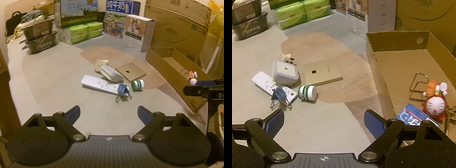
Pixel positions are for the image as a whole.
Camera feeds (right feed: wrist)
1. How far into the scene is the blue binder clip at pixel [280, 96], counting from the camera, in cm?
About 30.5 cm
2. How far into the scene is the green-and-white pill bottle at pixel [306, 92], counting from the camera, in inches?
About 12.3 in
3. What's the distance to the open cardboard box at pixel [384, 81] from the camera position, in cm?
About 25.2 cm
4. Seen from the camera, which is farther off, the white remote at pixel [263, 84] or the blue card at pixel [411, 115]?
The white remote
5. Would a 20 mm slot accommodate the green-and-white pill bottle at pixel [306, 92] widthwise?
No
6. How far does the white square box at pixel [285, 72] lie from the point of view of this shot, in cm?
About 35.1 cm
